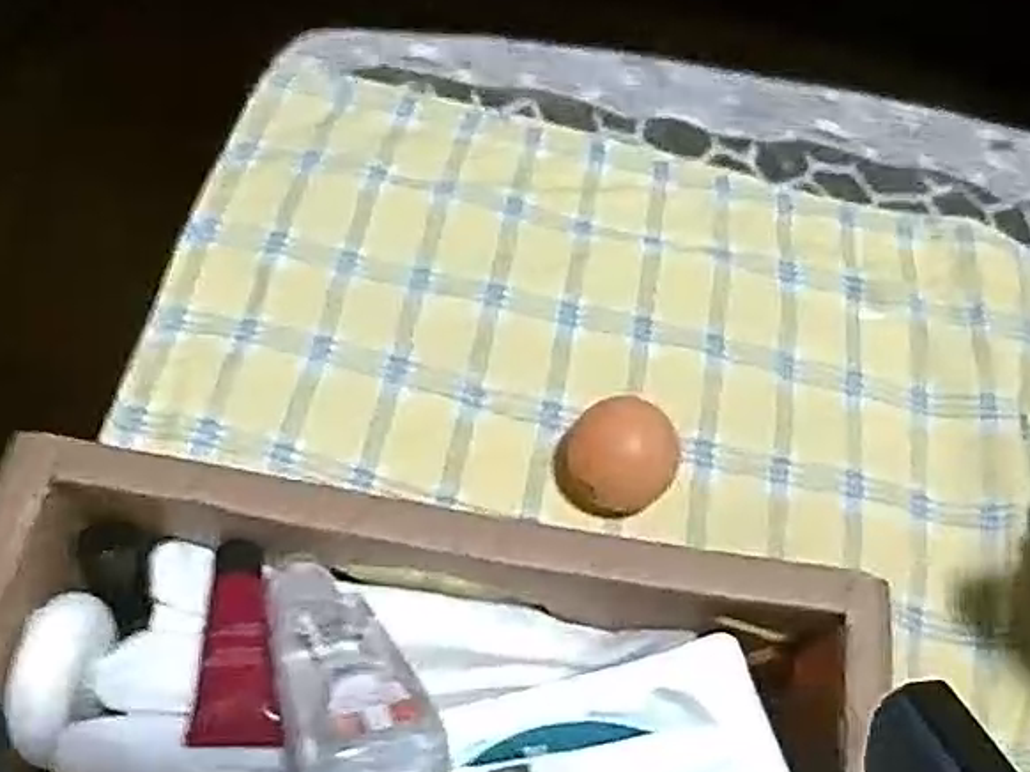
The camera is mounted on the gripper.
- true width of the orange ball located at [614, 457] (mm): 41
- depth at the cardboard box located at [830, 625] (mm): 262
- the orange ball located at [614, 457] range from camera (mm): 348
